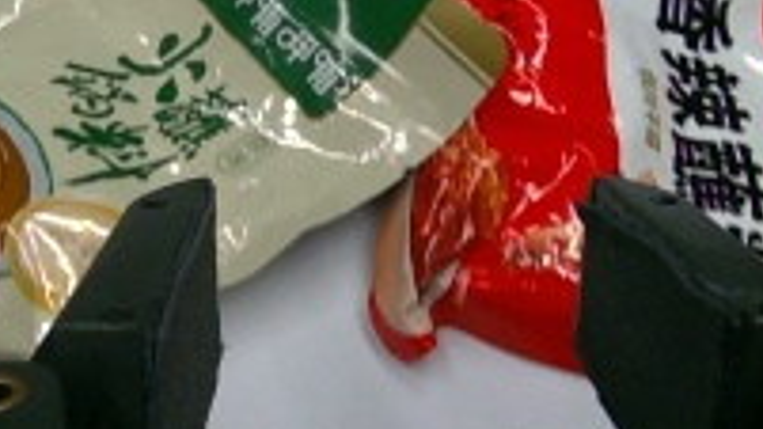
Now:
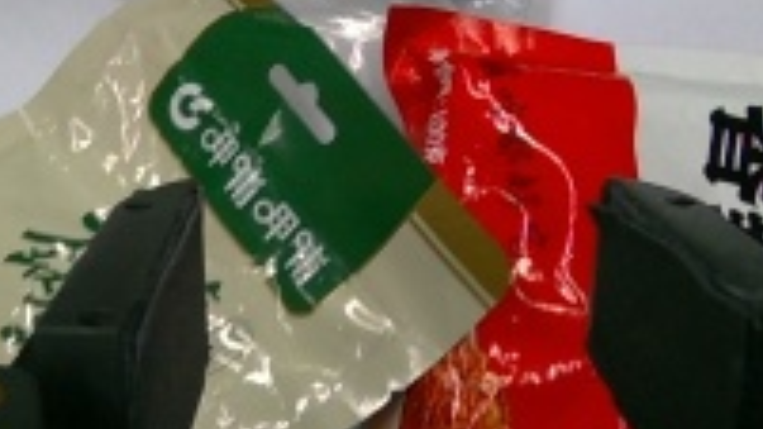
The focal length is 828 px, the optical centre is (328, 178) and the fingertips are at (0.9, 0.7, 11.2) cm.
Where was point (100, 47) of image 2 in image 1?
out of view
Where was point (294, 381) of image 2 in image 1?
[317, 166]
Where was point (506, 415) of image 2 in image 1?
[504, 183]
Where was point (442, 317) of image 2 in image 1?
[446, 104]
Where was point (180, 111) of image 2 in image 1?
out of view
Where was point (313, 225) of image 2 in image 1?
[330, 45]
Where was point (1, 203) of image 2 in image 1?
[43, 42]
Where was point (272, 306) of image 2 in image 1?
[296, 111]
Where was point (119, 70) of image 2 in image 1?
out of view
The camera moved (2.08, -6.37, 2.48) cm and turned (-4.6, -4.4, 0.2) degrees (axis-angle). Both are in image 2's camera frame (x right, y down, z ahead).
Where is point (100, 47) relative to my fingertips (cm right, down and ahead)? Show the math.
Same point in image 1: out of view, so can't triangulate
Depth by eye ≈ 22.5 cm
Right of the camera = (x - centre x) × depth / focal length = (100 - 328) × 22.5 / 828 = -6.2 cm
Down from the camera = (y - centre y) × depth / focal length = (47 - 178) × 22.5 / 828 = -3.6 cm
Offset = (right, down, depth) - fingertips = (-6.2, -3.6, 22.5) - (0.9, 0.7, 11.2) = (-7.1, -4.3, 11.3) cm
Between the fingers? no
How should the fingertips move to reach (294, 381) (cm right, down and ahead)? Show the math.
Same point in image 1: (317, 166)
Lens distortion: small
Corrected for the turn = (317, 166) rotated by (4.6, 4.4, -0.2) degrees = (381, 99)
Shift in y = 99 - 381 = -282 px
Pixels from centre = 99 - 178 = -79 px
Depth = (focal length × move down - pixels from centre × move ahead) / shift = (828 × (-6.37) - (-79) × 2.48) / (-282) = (-5274.36 - (-195.92)) / (-282) = -5078.44 / (-282) = 18.0 cm
Right of the camera = (x - centre x) × depth / focal length = (294 - 328) × 18.0 / 828 = -0.7 cm
Down from the camera = (y - centre y) × depth / focal length = (381 - 178) × 18.0 / 828 = 4.4 cm
Offset = (right, down, depth) - fingertips = (-0.7, 4.4, 18.0) - (0.9, 0.7, 11.2) = (-1.6, 3.7, 6.8) cm
Between the fingers? no
